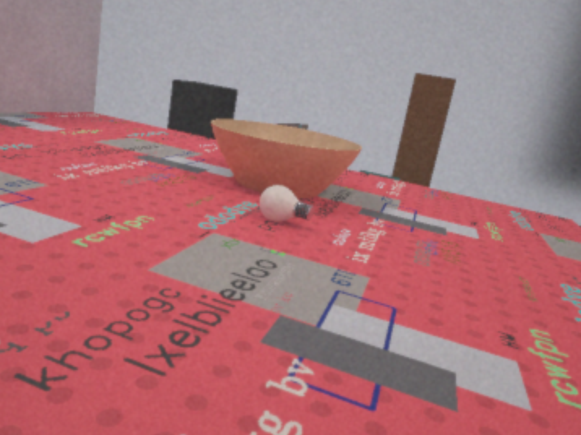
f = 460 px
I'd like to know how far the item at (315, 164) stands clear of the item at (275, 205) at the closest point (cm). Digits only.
5
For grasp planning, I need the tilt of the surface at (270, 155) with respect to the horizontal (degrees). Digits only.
64
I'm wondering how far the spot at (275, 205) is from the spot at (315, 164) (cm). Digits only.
9
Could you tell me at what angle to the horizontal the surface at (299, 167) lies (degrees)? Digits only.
60
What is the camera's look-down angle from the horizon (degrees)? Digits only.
17
